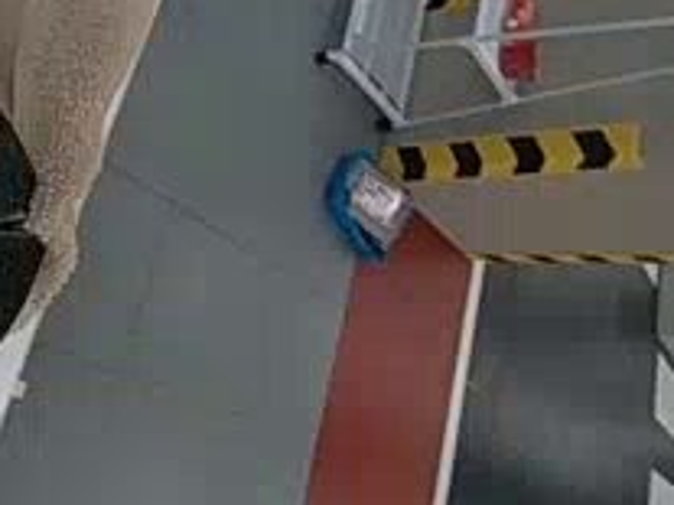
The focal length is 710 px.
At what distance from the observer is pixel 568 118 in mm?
2064

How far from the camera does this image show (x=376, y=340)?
237.2 cm

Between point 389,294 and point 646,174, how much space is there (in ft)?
2.908

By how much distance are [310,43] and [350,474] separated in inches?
52.06

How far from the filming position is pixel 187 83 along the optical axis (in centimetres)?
165.3

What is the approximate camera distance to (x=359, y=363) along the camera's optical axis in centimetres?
229.3

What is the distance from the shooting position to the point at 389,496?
245.1 centimetres

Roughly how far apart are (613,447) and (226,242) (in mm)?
3977

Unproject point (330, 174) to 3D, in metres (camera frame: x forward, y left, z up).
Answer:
(2.152, 0.024, 0.239)

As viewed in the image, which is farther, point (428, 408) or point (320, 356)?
point (428, 408)

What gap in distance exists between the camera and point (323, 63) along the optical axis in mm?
2112

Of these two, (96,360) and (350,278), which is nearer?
(96,360)

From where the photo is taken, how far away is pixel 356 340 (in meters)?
2.281

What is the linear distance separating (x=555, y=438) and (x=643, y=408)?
2.096 meters

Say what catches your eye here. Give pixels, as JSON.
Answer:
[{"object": "towel", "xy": [83, 11]}]

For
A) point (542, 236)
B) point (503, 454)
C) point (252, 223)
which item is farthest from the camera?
point (503, 454)

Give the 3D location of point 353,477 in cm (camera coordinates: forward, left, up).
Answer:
(225.5, -4.5, -70.2)

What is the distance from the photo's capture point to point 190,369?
1.664m
